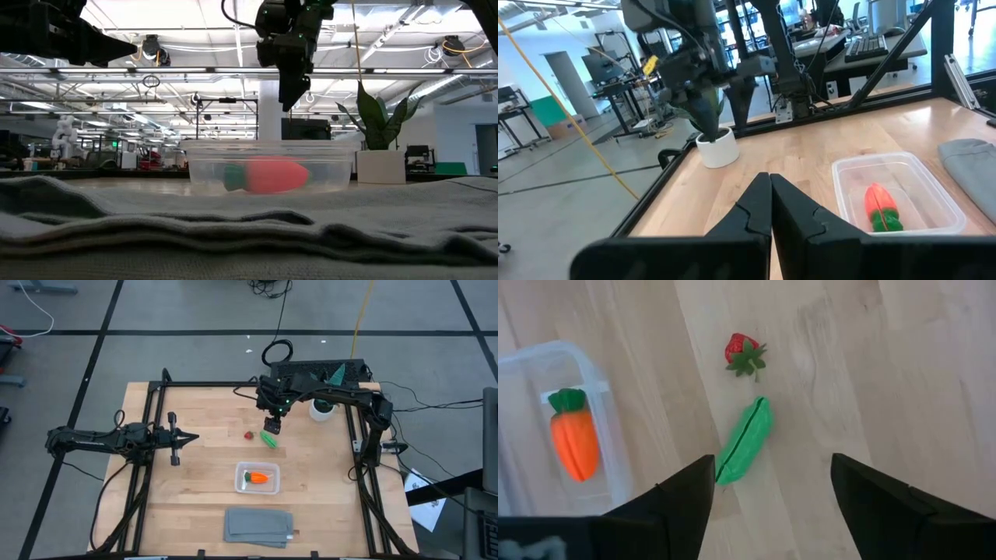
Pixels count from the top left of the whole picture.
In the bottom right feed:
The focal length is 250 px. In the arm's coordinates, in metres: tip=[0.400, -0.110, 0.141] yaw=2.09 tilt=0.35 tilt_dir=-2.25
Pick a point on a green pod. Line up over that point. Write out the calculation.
Green pod: at (744, 440)
Going straight down, the gripper lands at: (778, 433)
Offset right in the picture ≈ -0.031 m
Offset up in the picture ≈ -0.004 m
Picture right, in the arm's axes = (cos(yaw), sin(yaw)) = (cos(2.09), sin(2.09)) = (-0.496, 0.868)
Picture up, in the arm's axes = (-sin(yaw), cos(yaw)) = (-0.868, -0.496)
Move = offset right × picture right + offset up × picture up = -0.031 × (-0.496, 0.868) + (-0.004) × (-0.868, -0.496) = (0.019, -0.025) m
New position = tip + move = (0.400, -0.110) + (0.019, -0.025) = (0.419, -0.135) m
Length of the move = √(0.019² + (-0.025)²) = 0.031 m
Lined up to begin with (within 0.02 m)? 0.031 ≥ 0.02, so no
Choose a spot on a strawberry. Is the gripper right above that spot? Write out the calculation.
Strawberry: at (742, 353)
Going straight down, the gripper lands at: (778, 433)
Offset right in the picture ≈ -0.032 m
Offset up in the picture ≈ 0.076 m
Picture right, in the arm's axes = (cos(yaw), sin(yaw)) = (cos(2.09), sin(2.09)) = (-0.496, 0.868)
Picture up, in the arm's axes = (-sin(yaw), cos(yaw)) = (-0.868, -0.496)
Move = offset right × picture right + offset up × picture up = -0.032 × (-0.496, 0.868) + 0.076 × (-0.868, -0.496) = (-0.050, -0.065) m
New position = tip + move = (0.400, -0.110) + (-0.050, -0.065) = (0.350, -0.175) m
Length of the move = √((-0.050)² + (-0.065)²) = 0.082 m
Lined up (within 0.02 m)? 0.082 ≥ 0.02, so no
